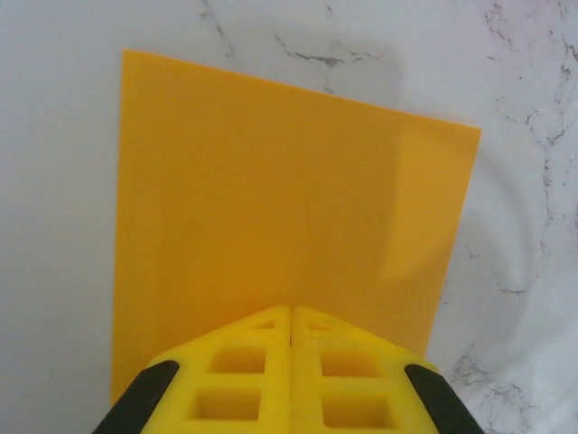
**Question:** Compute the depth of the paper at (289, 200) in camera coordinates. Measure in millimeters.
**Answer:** Roughly 84 millimeters from the viewpoint.

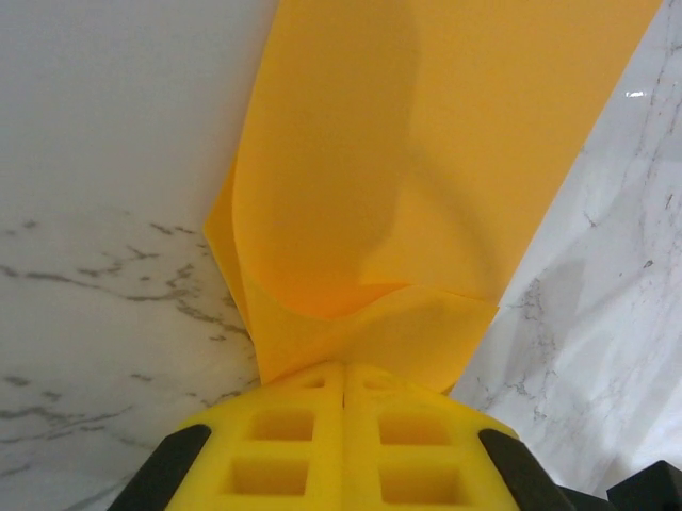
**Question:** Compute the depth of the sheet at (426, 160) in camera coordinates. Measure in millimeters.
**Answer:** Roughly 82 millimeters from the viewpoint.

